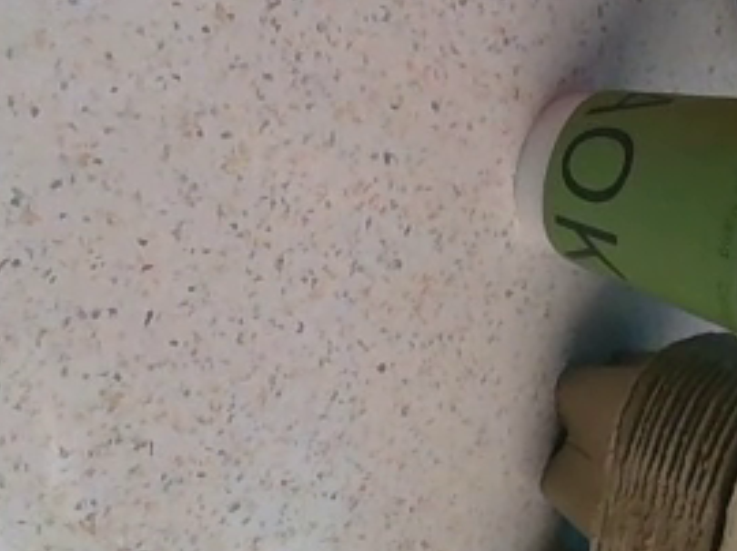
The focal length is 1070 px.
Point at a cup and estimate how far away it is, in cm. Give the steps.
Location: (642, 184)
Edge pixels: (628, 282), (673, 97)
Size in the image = √((673 - 628)² + (282 - 97)²) = 190 px
Actual size ≈ 6.5 cm
Distance = focal length · actual size / size in the image = 1070 · 6.5 / 190 = 36.6 cm
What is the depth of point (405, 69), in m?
0.338
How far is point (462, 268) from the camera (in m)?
0.385
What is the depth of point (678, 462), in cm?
39.0
